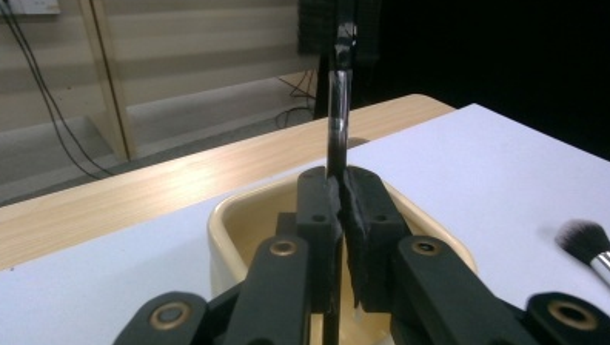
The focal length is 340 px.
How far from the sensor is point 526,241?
293 millimetres

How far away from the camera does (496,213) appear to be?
12.60 inches

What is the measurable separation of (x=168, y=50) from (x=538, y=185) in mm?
1295

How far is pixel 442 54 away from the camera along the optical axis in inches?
43.79

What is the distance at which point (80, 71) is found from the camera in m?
1.105

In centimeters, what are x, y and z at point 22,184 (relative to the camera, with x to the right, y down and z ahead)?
(-100.3, 4.1, 117.2)

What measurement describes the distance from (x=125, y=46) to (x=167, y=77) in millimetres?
190

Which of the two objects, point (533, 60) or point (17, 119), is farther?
point (17, 119)

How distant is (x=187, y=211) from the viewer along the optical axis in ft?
0.901

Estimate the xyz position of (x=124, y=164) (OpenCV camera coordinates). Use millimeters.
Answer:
(-755, -35, 1386)

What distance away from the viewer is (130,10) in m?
1.127

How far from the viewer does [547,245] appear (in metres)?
0.291

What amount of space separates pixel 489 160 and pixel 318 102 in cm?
111.5

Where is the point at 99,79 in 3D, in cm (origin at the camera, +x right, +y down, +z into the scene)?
(-71.9, -32.6, 116.1)

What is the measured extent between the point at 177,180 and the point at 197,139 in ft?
4.455

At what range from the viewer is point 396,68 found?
1315 mm

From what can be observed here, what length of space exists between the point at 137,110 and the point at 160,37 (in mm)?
314

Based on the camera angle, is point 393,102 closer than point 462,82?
Yes

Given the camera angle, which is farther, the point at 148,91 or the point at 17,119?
the point at 148,91

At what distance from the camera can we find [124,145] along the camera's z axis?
1356 millimetres

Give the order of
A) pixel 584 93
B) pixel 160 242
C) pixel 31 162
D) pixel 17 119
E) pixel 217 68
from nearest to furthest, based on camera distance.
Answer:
pixel 160 242 < pixel 584 93 < pixel 17 119 < pixel 31 162 < pixel 217 68

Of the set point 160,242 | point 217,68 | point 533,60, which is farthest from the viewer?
point 217,68

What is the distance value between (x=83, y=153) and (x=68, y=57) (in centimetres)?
37.0
